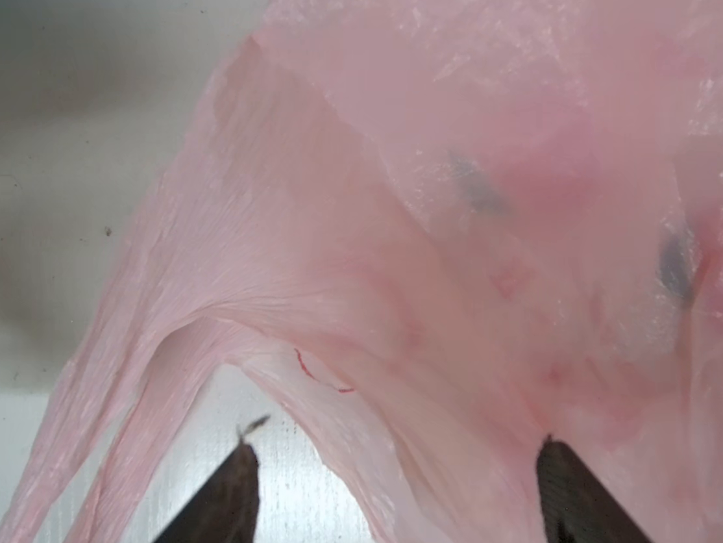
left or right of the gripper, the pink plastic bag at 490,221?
Right
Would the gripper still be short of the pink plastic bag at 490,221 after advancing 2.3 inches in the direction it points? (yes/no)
Yes
